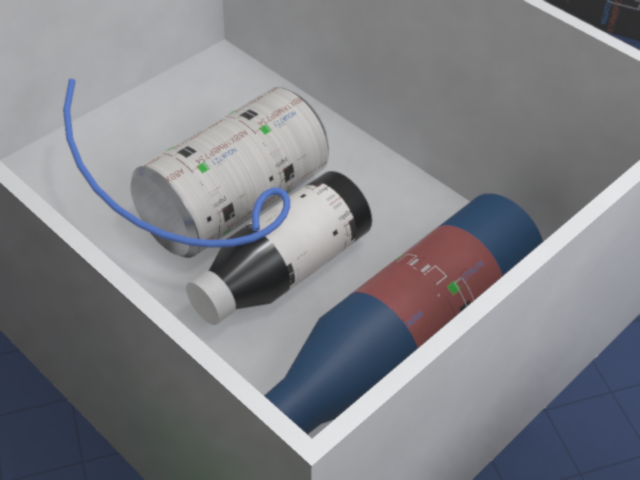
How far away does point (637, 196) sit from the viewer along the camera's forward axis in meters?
0.470

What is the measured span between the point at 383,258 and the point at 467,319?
247mm

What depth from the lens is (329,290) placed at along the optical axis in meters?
0.626

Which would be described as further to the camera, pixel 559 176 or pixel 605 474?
pixel 559 176

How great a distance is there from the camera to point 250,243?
58.6 cm

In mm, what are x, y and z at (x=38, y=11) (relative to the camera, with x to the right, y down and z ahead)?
(-186, -151, 653)

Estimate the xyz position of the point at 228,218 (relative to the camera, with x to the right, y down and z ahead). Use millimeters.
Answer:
(-57, -13, 617)

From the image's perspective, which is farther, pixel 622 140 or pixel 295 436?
pixel 622 140

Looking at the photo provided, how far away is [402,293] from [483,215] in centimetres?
8.1

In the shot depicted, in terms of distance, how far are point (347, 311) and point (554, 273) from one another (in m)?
0.137

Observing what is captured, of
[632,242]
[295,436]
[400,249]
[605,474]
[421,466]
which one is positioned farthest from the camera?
[400,249]

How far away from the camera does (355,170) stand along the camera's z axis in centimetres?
70.2

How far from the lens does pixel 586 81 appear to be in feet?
1.817

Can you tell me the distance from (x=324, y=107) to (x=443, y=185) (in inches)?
4.61

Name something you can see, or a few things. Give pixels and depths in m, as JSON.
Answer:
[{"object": "bottle", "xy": [403, 308], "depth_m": 0.542}]

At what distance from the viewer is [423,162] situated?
69.8 cm

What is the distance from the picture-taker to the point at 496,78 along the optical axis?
0.603 m

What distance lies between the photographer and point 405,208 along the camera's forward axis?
26.66 inches
